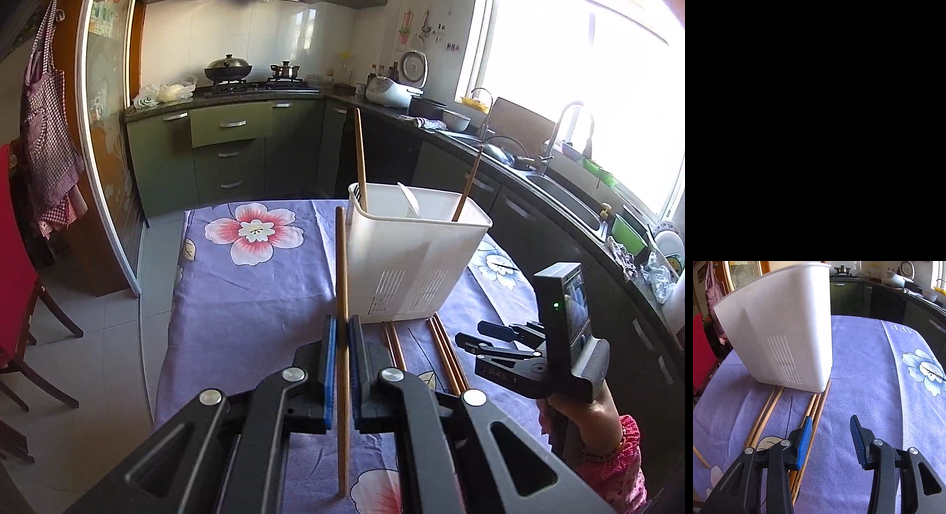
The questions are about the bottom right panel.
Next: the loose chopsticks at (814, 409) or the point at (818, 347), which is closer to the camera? The nearer one is the point at (818, 347).
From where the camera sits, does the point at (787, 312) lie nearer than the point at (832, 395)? Yes.
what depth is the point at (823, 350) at The camera is 12.1 centimeters from the point at (823, 350).
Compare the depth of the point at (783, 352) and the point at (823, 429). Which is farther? That's the point at (823, 429).
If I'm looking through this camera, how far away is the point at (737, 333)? Roughly 11.3 centimeters.
